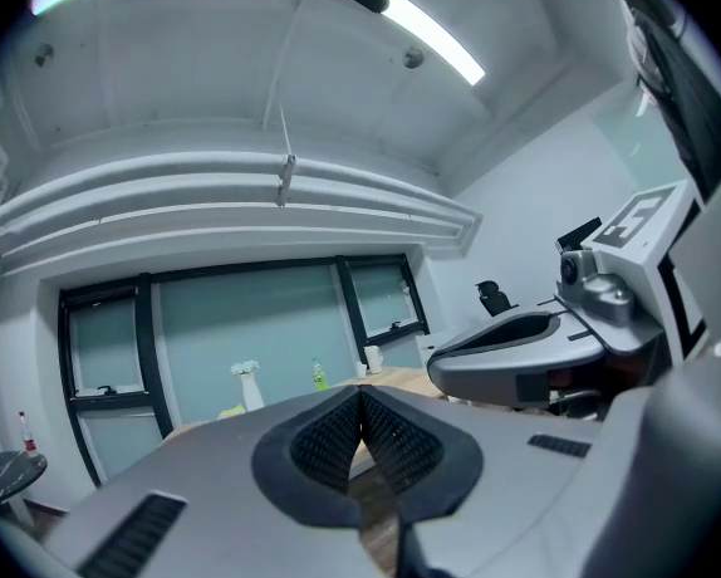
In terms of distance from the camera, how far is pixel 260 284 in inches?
57.58

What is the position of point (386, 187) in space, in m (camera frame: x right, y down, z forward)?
(0.197, -0.763, 1.315)

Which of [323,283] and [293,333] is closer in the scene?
[293,333]

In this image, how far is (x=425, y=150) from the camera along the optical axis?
248.6 centimetres

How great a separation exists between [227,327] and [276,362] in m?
0.467

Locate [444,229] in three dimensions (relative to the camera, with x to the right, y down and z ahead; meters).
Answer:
(1.159, -0.824, 2.435)

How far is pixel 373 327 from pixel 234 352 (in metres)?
1.265

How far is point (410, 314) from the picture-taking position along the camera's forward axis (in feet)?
7.136

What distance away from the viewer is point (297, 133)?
1624 mm

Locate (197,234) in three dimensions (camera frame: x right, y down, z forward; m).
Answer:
(-1.092, -0.368, 1.000)

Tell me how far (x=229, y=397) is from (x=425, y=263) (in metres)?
2.241

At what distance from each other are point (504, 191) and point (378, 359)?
2565mm

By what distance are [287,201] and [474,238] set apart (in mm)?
2489

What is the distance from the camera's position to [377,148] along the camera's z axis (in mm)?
2240

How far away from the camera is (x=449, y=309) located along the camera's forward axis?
2.043m

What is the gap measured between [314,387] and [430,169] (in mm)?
3479

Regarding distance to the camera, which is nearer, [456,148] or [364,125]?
[364,125]

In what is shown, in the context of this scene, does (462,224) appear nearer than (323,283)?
No

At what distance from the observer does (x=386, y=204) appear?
1526 mm

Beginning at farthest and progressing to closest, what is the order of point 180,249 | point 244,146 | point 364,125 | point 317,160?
point 364,125, point 317,160, point 244,146, point 180,249

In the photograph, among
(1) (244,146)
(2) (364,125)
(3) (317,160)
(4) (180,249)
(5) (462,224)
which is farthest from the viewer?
(5) (462,224)

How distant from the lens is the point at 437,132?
85.81 inches

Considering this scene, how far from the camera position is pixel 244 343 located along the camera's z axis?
1.271 meters
